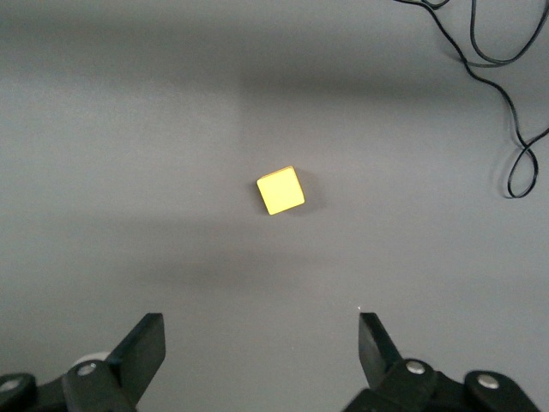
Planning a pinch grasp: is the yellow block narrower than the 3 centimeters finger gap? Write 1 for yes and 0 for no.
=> 0
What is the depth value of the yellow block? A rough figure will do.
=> 44 centimeters
